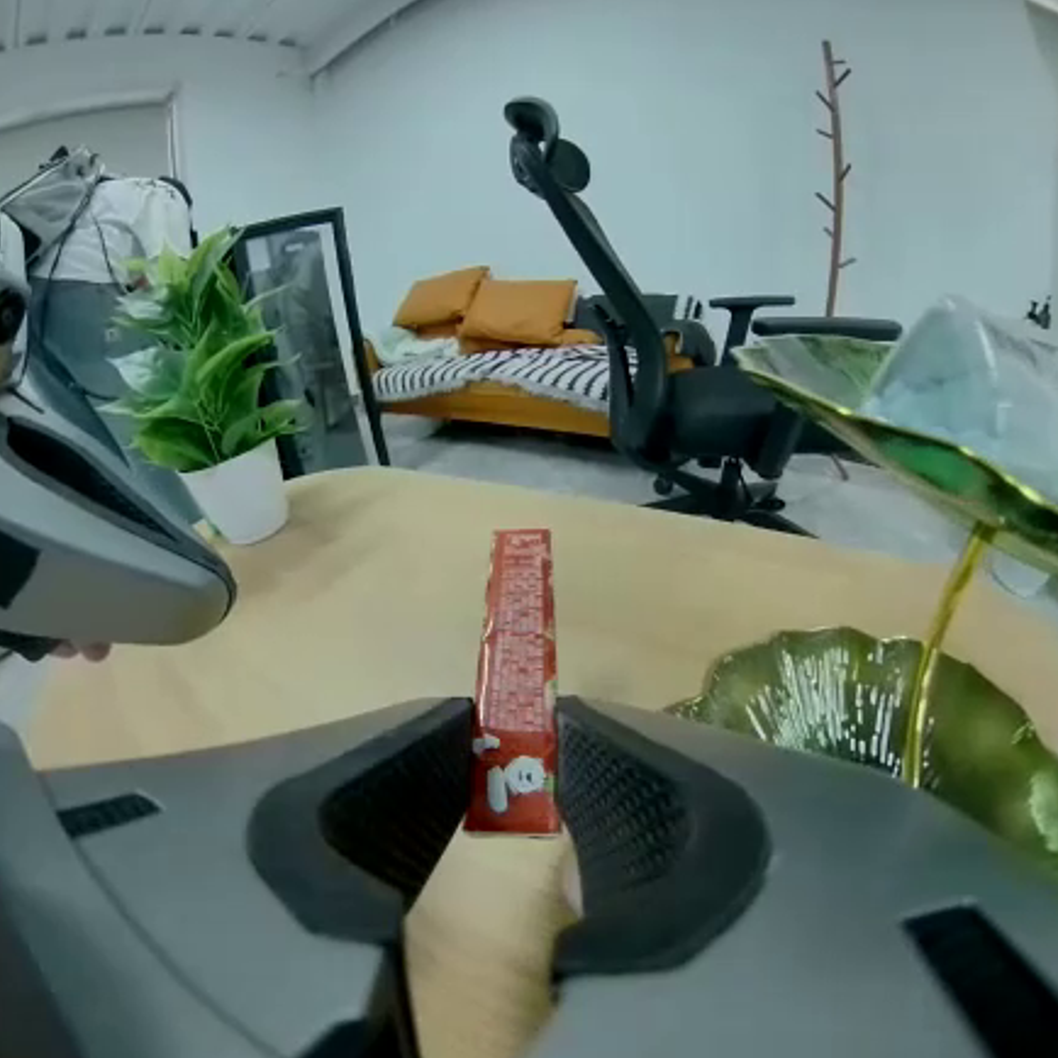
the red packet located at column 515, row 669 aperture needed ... 1in
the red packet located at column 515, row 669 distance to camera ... 5in
